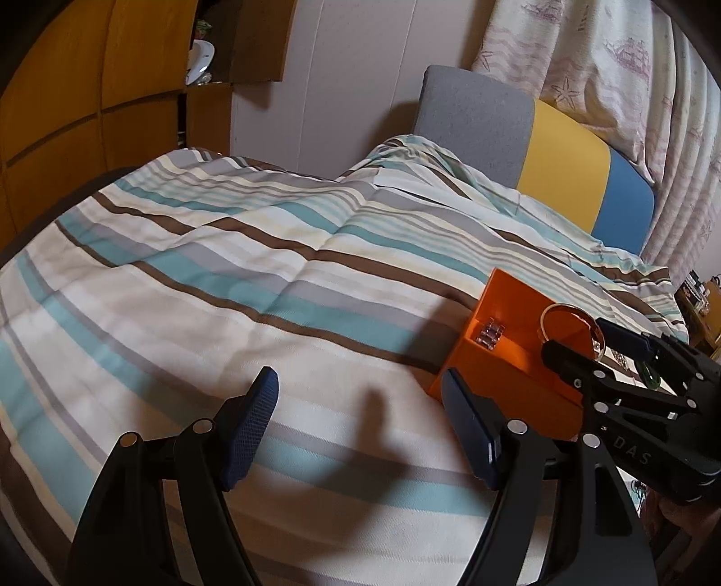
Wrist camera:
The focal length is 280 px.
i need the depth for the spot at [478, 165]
Approximately 75.8 centimeters.
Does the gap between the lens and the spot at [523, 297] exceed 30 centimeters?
No.
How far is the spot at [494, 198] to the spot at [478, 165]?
Approximately 12.9 centimeters.
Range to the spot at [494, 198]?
Approximately 73.6 centimeters.
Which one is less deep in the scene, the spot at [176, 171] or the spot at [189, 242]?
The spot at [189, 242].
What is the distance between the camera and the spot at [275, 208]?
Approximately 27.5 centimeters.
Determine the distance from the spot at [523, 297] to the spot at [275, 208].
Approximately 25.4 centimeters.
